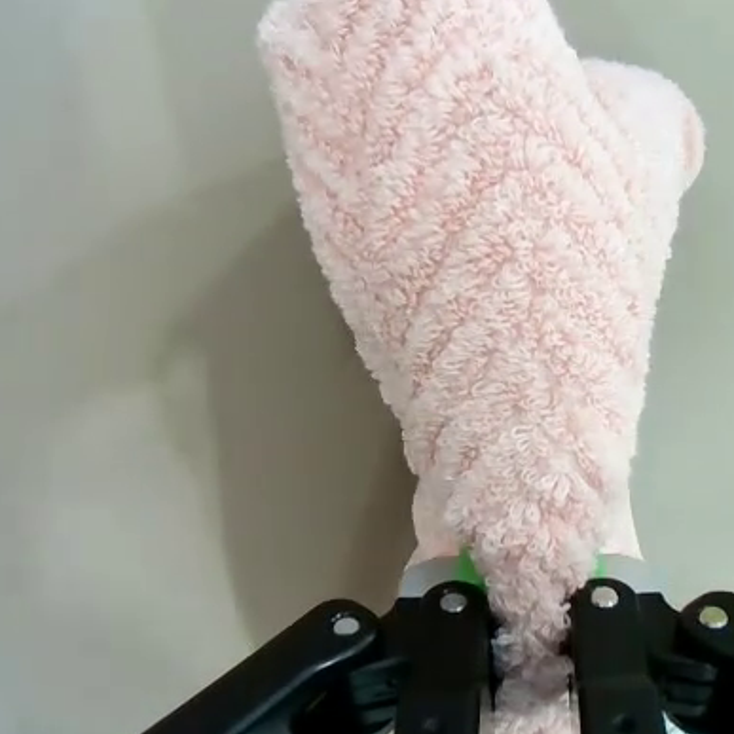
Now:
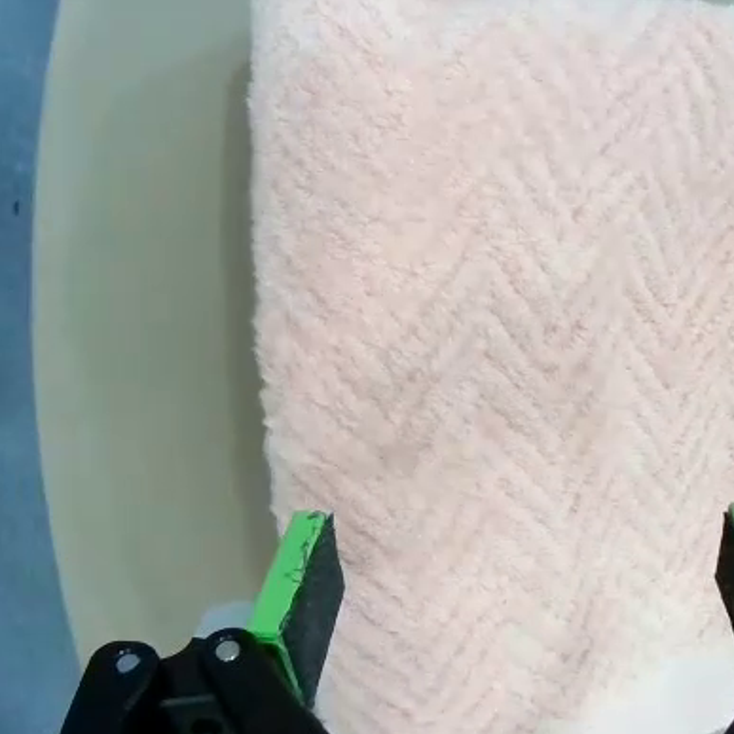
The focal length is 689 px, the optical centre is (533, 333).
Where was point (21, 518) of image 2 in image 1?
out of view
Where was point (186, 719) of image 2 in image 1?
on the gripper
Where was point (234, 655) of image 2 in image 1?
on the gripper
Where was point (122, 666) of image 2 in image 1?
on the gripper
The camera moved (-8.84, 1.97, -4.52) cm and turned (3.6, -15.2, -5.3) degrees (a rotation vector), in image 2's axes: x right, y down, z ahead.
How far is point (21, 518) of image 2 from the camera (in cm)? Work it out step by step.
Match in image 1: out of view, so can't triangulate
Depth ≈ 70.5 cm
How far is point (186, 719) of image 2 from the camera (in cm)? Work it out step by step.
Match in image 1: it moves with the camera, so can't triangulate
Depth ≈ 8.7 cm
